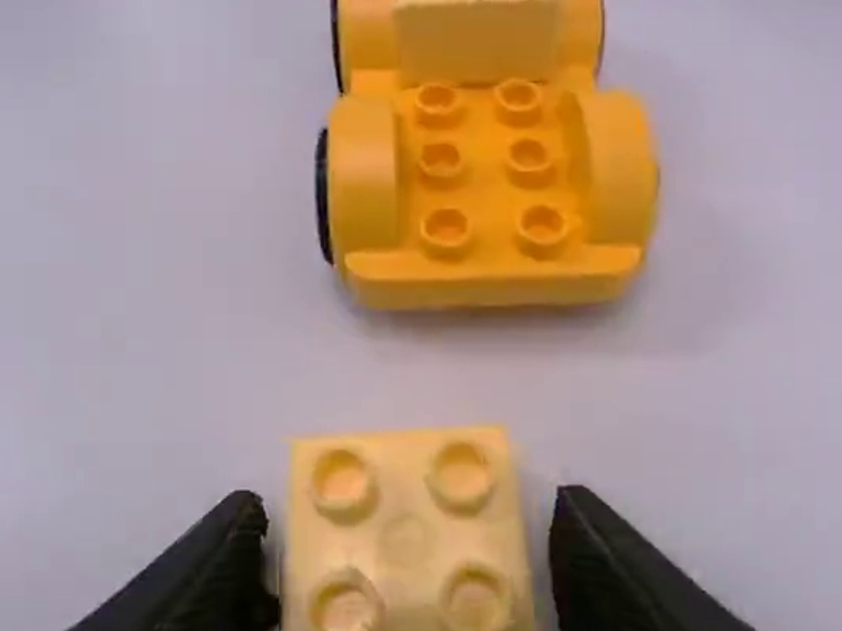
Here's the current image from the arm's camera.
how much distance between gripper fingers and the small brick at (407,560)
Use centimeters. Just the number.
1.3
